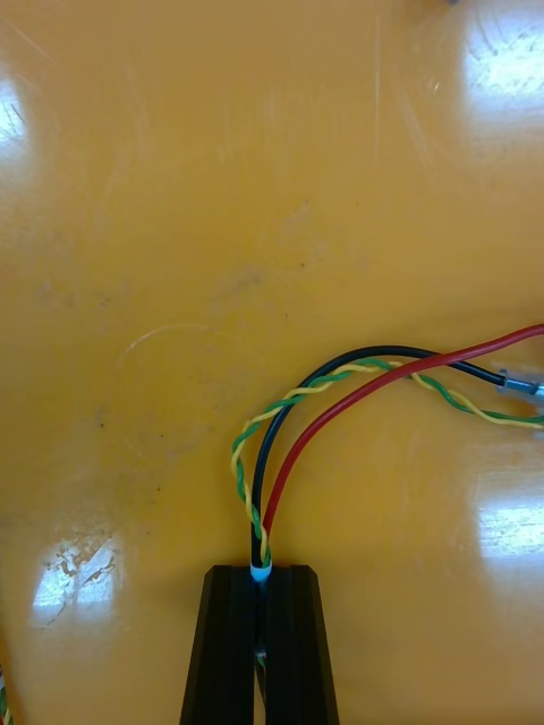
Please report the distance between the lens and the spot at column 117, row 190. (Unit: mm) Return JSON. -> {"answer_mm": 76}
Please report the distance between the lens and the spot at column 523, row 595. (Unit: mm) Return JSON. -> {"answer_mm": 98}
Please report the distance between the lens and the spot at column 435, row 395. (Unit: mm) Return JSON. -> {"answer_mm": 86}
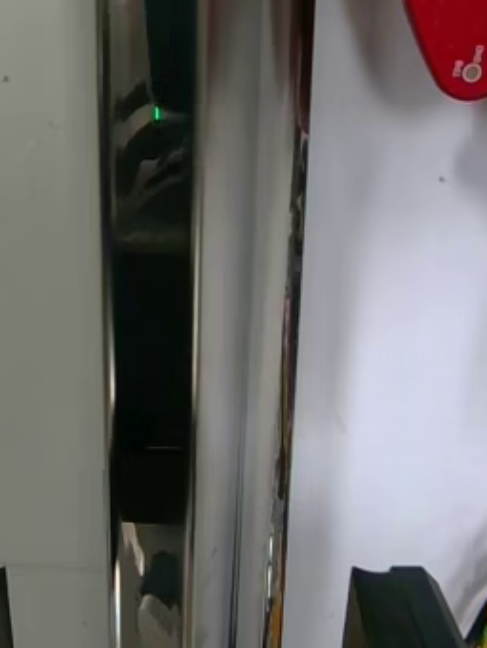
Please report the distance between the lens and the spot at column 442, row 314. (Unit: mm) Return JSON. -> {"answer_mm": 117}
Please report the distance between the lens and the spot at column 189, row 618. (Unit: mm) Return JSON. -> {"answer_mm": 104}
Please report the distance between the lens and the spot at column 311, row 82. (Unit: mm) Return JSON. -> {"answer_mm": 102}
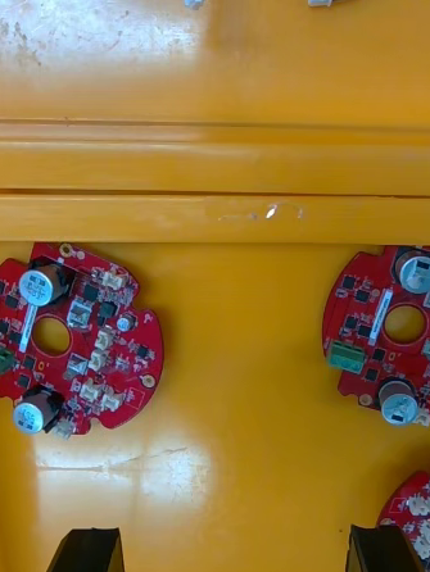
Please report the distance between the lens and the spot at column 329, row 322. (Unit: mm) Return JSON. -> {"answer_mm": 235}
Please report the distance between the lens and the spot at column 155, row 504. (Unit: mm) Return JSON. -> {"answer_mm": 274}
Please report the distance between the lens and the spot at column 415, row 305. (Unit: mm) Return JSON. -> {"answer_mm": 226}
